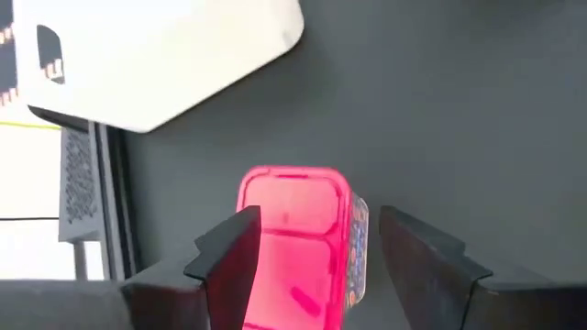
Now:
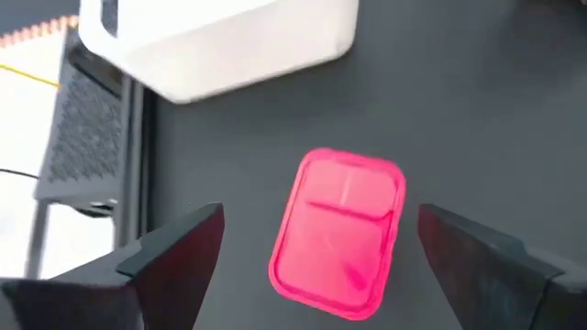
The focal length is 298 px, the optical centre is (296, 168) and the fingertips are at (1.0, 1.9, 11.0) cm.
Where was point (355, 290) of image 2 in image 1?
[311, 317]
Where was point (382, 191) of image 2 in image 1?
[325, 202]
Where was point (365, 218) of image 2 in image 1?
[310, 236]
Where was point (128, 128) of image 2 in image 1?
[99, 169]
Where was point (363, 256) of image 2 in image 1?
[312, 279]
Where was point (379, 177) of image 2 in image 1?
[320, 187]
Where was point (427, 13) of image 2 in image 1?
out of view
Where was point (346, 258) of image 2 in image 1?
[298, 283]
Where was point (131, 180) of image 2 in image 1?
[110, 218]
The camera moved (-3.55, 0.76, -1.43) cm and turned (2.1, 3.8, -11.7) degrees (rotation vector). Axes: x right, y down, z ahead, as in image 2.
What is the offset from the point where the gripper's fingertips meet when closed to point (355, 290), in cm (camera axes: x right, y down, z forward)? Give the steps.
In image 1: (311, 317)
Lens distortion: small
Without the rotation = (311, 317) rotated by (-2.1, -3.8, 11.7) degrees = (259, 329)
Disparity in x = 259 - 355 = -96 px
Pixels from centre = 259 - 296 = -37 px
Depth = (focal length · move right - pixels from centre · move ahead) / disparity = (298 · (-3.55) - (-37) · (-1.43)) / (-96) = (-1057.9 - 52.91) / (-96) = -1110.81 / (-96) = 11.6 cm
Right of the camera = (x - centre x) · depth / focal length = (355 - 296) · 11.6 / 298 = 2.3 cm
Down from the camera = (y - centre y) · depth / focal length = (290 - 168) · 11.6 / 298 = 4.7 cm
Offset = (right, down, depth) - fingertips = (2.3, 4.7, 11.6) - (1.0, 1.9, 11.0) = (1.3, 2.8, 0.6) cm
Between the fingers? no
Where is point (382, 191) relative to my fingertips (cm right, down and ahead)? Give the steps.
In image 1: (325, 202)
Lens distortion: small
Without the rotation = (325, 202) rotated by (-2.1, -3.8, 11.7) degrees = (297, 216)
Disparity in x = 297 - 382 = -85 px
Pixels from centre = 297 - 296 = 1 px
Depth = (focal length · move right - pixels from centre · move ahead) / disparity = (298 · (-3.55) - 1 · (-1.43)) / (-85) = (-1057.9 - (-1.43)) / (-85) = -1056.47 / (-85) = 12.4 cm
Right of the camera = (x - centre x) · depth / focal length = (382 - 296) · 12.4 / 298 = 3.6 cm
Down from the camera = (y - centre y) · depth / focal length = (191 - 168) · 12.4 / 298 = 1.0 cm
Offset = (right, down, depth) - fingertips = (3.6, 1.0, 12.4) - (1.0, 1.9, 11.0) = (2.6, -0.9, 1.4) cm
Between the fingers? no
